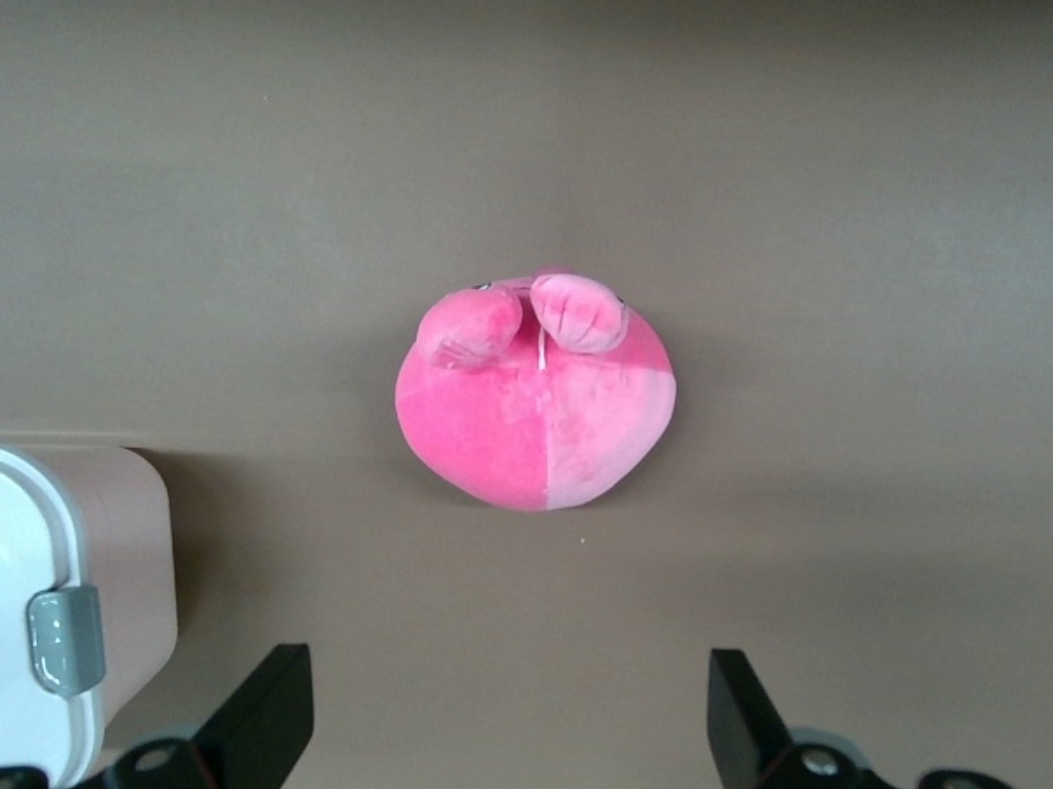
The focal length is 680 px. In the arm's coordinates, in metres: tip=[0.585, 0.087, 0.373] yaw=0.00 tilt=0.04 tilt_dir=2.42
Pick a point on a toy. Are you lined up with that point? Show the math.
Toy: pixel (536, 384)
Going straight down, the gripper lands at: (552, 479)
Offset right in the image ≈ -0.009 m
Offset up in the image ≈ 0.060 m
Image right, in the arm's axes = (cos(yaw), sin(yaw)) = (cos(0.00), sin(0.00)) = (1.000, 0.000)
Image up, in the arm's axes = (-sin(yaw), cos(yaw)) = (0.000, 1.000)
Move = offset right × image right + offset up × image up = -0.009 × (1.000, 0.000) + 0.060 × (0.000, 1.000) = (-0.009, 0.060) m
Goal = tip + move = (0.585, 0.087) + (-0.009, 0.060) = (0.576, 0.147) m
Length of the move = √((-0.009)² + 0.060²) = 0.061 m
Lined up (within 0.02 m)? 0.061 ≥ 0.02, so no
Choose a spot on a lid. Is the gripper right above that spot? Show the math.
Lid: pixel (53, 652)
Going straight down, the gripper lands at: (552, 479)
Offset right in the image ≈ -0.297 m
Offset up in the image ≈ -0.096 m
Image right, in the arm's axes = (cos(yaw), sin(yaw)) = (cos(0.00), sin(0.00)) = (1.000, 0.000)
Image up, in the arm's axes = (-sin(yaw), cos(yaw)) = (0.000, 1.000)
Move = offset right × image right + offset up × image up = -0.297 × (1.000, 0.000) + (-0.096) × (0.000, 1.000) = (-0.297, -0.096) m
Goal = tip + move = (0.585, 0.087) + (-0.297, -0.096) = (0.288, -0.009) m
Length of the move = √((-0.297)² + (-0.096)²) = 0.312 m
Lined up (within 0.02 m)? 0.312 ≥ 0.02, so no
